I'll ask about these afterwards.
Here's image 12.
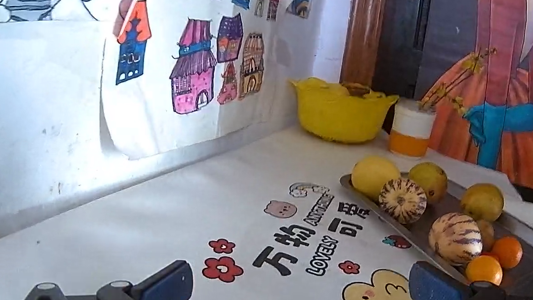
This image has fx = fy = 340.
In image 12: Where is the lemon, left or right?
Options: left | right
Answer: right
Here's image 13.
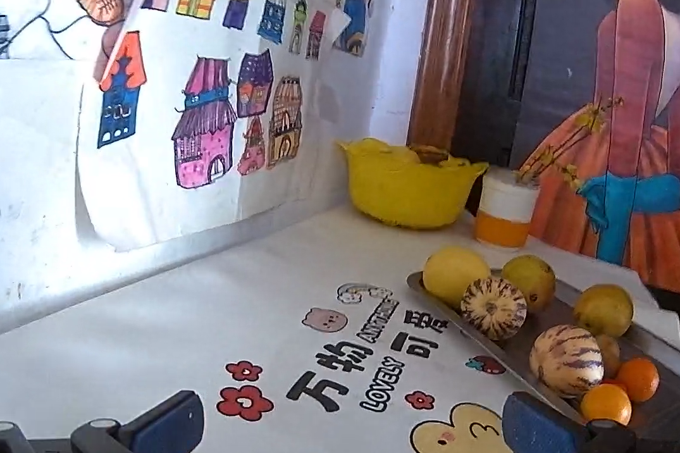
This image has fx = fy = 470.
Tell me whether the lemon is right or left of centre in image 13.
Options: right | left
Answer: right
